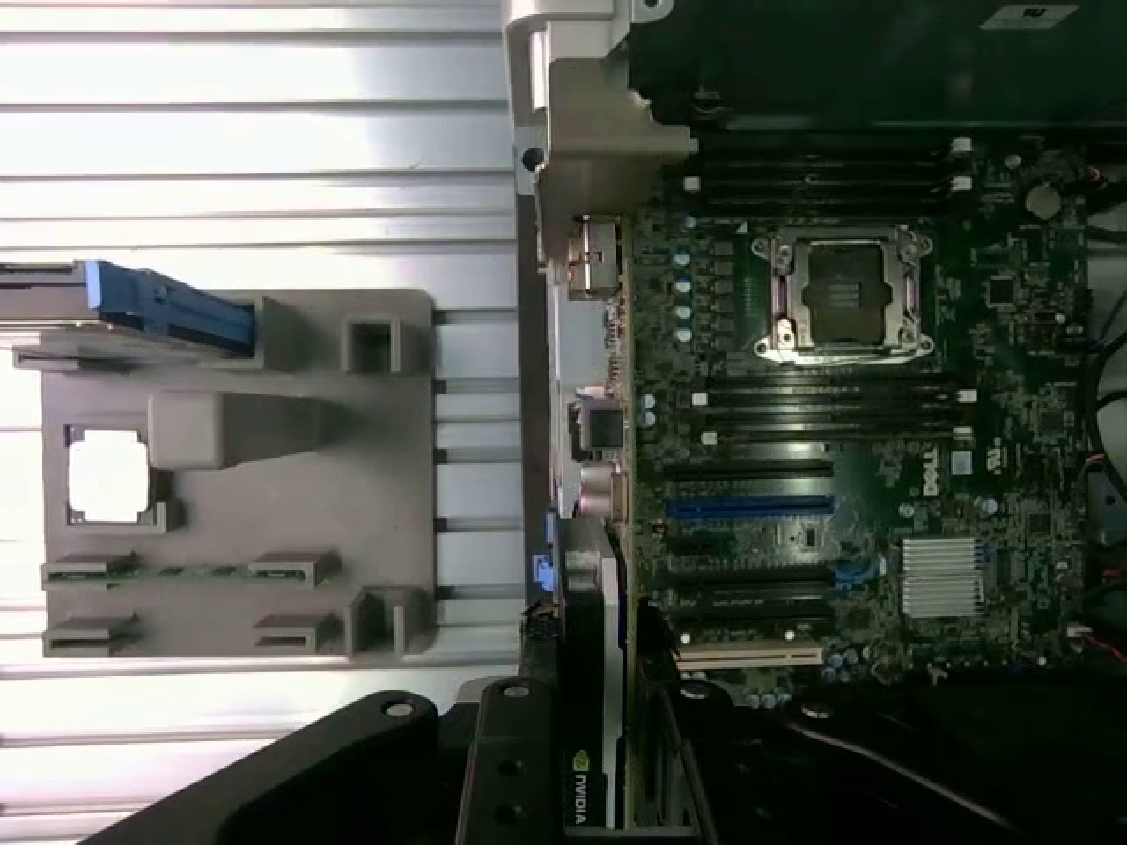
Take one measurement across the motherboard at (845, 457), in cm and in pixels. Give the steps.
True size ≈ 29.4 cm
Edges: (843, 681), (849, 147)
Size in pixels = √((849 − 843)² + (681 − 147)²) = 534 px
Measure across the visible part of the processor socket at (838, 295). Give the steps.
True size ≈ 8.2 cm
Edges: (772, 297), (919, 294)
Size in pixels = √((919 − 772)² + (297 − 294)²) = 147 px
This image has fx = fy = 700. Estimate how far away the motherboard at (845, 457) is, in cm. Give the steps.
Distance from the camera = focal length × true size ÷ size in pixels = 700 × 29.4 ÷ 534 = 38.5 cm
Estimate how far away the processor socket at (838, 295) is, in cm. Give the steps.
Distance from the camera = focal length × true size ÷ size in pixels = 700 × 8.2 ÷ 147 = 39.0 cm
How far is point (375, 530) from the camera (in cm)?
39.5
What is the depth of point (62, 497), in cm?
38.3
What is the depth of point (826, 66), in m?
0.31
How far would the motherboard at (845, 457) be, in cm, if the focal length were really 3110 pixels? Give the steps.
Distance from the camera = focal length × true size ÷ size in pixels = 3110 × 29.4 ÷ 534 = 171.2 cm
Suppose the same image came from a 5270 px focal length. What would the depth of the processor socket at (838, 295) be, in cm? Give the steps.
Distance from the camera = focal length × true size ÷ size in pixels = 5270 × 8.2 ÷ 147 = 294.0 cm
